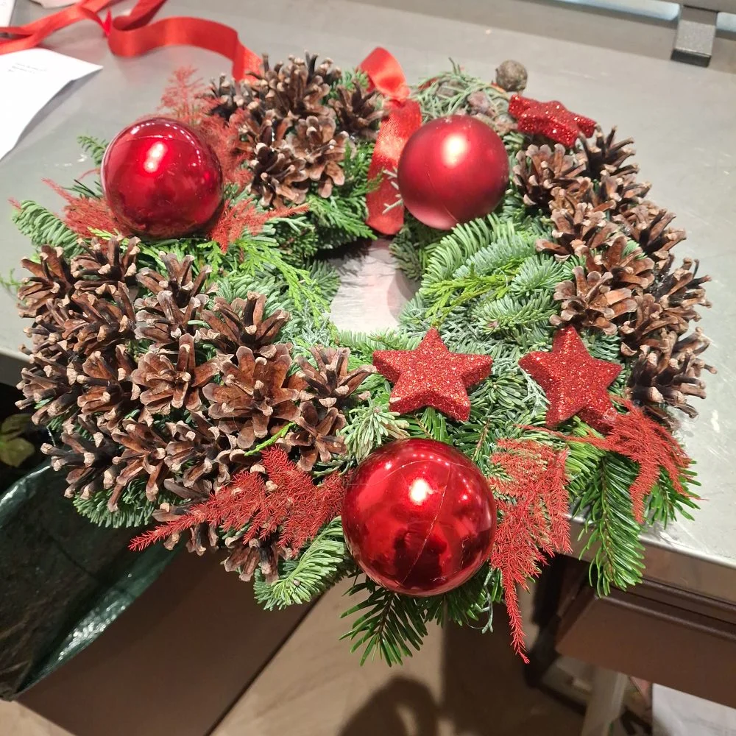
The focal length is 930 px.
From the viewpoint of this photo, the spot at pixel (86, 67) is 0.771 m away.
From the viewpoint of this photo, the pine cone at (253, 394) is 0.454 m away.
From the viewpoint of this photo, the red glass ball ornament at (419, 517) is 0.409 m away.
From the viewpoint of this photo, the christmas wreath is 0.465 m away.
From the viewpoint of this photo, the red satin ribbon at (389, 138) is 0.576 m away.
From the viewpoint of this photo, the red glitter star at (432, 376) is 0.459 m away.
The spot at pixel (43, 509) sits 0.555 m from the camera.
